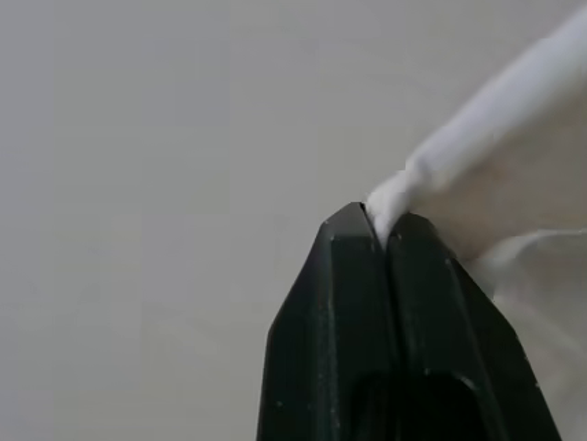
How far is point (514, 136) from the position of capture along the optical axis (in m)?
0.079

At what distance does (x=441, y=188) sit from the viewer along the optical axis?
8.2cm

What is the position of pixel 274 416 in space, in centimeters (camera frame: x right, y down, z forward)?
(-0.2, 2.2, 6.3)

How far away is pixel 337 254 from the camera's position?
0.075 metres

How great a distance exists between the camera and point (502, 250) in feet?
0.295

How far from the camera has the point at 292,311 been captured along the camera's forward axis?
7.4 centimetres

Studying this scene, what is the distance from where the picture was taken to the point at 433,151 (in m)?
0.081

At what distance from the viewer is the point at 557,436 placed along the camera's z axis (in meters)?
0.062

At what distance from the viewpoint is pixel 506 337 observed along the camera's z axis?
0.224 feet

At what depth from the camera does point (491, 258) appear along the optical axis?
0.296 ft

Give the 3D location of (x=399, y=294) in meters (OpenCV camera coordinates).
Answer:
(0.014, 0.010, 0.070)

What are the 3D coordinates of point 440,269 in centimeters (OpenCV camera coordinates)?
(2.0, 0.7, 7.3)
